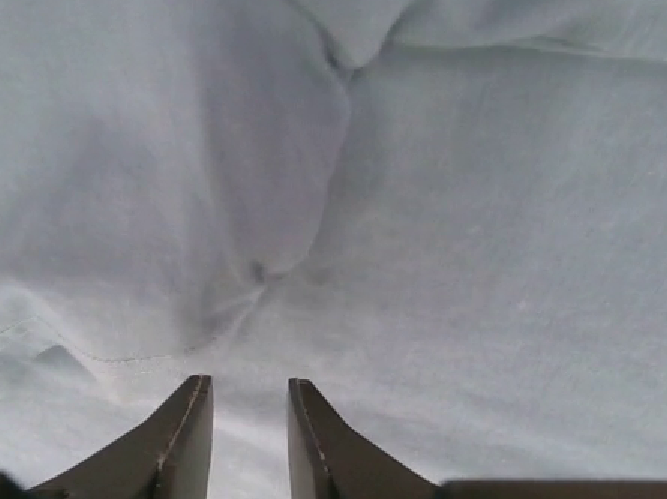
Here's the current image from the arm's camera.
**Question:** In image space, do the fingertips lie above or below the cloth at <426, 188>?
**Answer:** below

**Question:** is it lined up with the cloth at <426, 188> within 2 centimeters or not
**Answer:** no

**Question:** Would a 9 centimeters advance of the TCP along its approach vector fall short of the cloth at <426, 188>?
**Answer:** no

